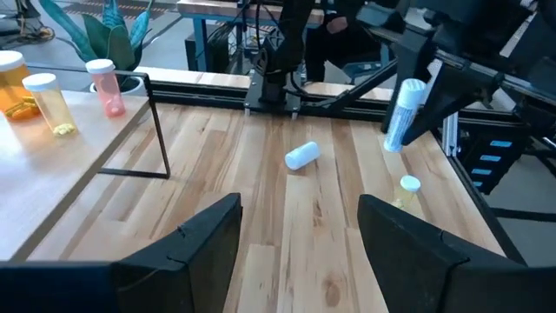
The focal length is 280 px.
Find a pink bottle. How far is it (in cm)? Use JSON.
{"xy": [99, 66], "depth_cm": 30.7}
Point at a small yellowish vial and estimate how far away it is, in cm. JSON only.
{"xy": [410, 183], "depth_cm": 40.9}
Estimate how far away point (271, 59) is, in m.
0.58
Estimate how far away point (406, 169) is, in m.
0.53
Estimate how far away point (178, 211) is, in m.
0.42
